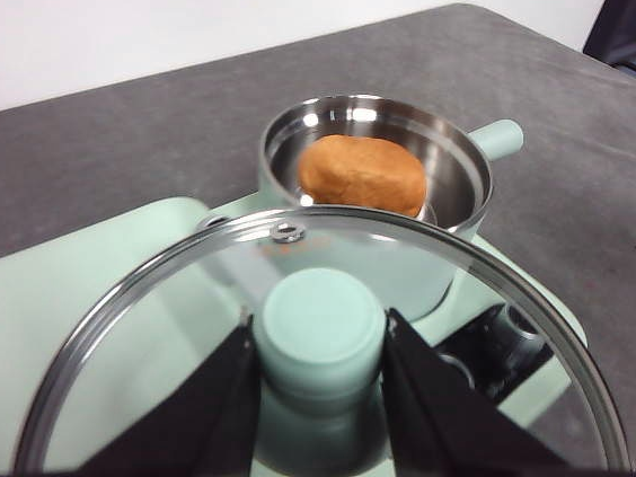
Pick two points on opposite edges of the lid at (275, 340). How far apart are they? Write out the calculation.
True span ~ 15.5 cm
Edges: (67, 340), (581, 340)
Span in pixels = 581 - 67 = 514 px
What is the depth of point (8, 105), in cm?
57.9
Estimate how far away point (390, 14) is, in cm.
87.2
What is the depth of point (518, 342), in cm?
34.3
